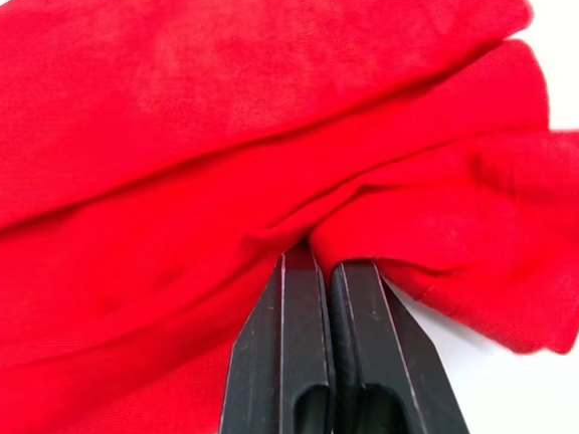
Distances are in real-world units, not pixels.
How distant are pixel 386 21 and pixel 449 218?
0.054 meters

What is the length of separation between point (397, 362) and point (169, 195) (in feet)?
0.229

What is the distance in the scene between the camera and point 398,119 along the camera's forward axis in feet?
0.302

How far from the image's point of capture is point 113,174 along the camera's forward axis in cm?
10.2

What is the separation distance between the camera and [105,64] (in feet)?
0.366

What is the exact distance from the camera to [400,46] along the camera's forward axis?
96 mm

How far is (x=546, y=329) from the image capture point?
0.078m

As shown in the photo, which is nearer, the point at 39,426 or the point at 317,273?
the point at 317,273

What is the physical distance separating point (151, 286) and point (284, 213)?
0.039 m

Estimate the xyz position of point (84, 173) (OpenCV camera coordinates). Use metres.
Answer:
(-0.054, -0.012, 0.104)

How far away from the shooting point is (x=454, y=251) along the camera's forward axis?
0.258 feet

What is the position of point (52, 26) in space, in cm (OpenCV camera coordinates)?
(-7.1, -5.8, 11.8)

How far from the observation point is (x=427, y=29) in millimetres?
95

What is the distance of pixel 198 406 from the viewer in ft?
0.301

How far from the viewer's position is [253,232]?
92 mm

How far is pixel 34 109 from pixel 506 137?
124 millimetres

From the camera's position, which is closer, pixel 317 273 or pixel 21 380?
pixel 317 273

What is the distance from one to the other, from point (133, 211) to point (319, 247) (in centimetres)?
5.4

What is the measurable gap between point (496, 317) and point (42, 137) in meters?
0.121

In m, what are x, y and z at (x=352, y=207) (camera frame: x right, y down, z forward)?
(0.014, -0.002, 0.085)
